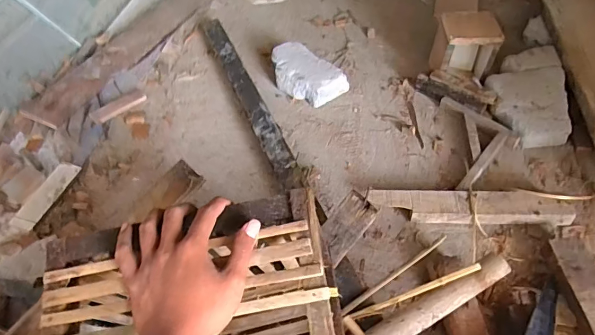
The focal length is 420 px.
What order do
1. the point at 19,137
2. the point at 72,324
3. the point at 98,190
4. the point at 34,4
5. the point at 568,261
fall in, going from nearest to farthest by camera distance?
the point at 72,324
the point at 568,261
the point at 98,190
the point at 19,137
the point at 34,4

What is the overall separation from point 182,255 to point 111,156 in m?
0.719

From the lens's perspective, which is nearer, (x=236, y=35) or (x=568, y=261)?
(x=568, y=261)

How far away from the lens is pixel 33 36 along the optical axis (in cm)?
116.4

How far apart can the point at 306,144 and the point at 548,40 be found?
723mm

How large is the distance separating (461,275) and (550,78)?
61.1 centimetres

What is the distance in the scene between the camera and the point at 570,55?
1.079 m

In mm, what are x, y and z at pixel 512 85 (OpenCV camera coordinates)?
(517, -198, 1012)

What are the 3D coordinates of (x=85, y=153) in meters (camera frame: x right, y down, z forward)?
(-0.513, -0.034, 1.020)

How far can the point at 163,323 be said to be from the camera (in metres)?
0.362

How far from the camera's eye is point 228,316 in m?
0.385

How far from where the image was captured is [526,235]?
84.1 cm

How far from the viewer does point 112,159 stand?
39.66 inches

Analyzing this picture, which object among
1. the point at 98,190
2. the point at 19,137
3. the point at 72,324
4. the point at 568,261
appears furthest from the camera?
the point at 19,137

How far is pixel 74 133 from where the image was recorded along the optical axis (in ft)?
3.420

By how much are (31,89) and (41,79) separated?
1.69 inches

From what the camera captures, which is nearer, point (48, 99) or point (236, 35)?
point (48, 99)

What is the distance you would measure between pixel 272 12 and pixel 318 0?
0.549 feet

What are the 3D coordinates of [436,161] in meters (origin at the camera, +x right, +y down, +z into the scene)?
(0.320, -0.014, 0.971)

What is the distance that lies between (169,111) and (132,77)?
17.2cm

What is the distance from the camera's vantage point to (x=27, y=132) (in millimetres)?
1064

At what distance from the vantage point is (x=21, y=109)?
105.5 centimetres

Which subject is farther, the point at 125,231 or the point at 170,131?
the point at 170,131
